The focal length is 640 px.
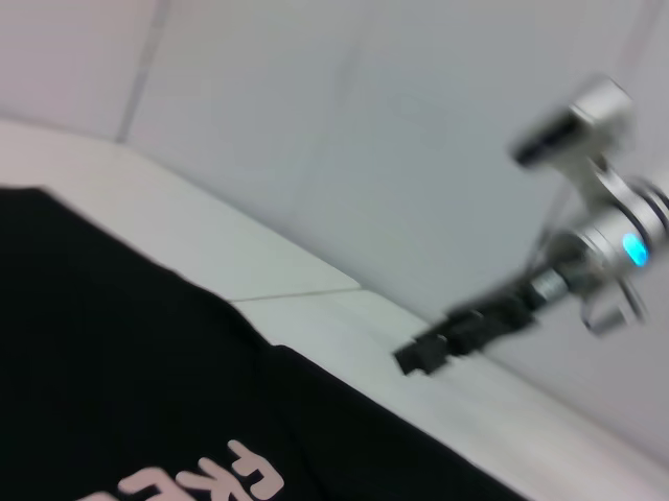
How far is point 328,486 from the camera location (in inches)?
16.34

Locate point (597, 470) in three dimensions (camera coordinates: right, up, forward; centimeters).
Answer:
(27.3, -21.9, 65.1)

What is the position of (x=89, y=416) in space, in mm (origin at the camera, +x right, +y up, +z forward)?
(-141, -97, 381)

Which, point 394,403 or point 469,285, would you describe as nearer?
point 394,403

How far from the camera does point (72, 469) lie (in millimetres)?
332

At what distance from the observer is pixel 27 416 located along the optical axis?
360 mm

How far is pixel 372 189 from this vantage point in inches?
36.86

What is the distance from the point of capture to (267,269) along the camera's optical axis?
0.81 meters

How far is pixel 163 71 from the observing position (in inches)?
42.64

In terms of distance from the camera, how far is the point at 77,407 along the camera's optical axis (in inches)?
15.18

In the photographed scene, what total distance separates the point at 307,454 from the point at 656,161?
0.58 m

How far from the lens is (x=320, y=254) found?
3.222ft

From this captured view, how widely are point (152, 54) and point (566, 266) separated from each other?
2.729 ft

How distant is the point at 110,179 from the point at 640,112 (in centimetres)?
70.0

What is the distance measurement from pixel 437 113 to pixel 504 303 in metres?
0.43

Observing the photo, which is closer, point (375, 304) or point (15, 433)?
point (15, 433)

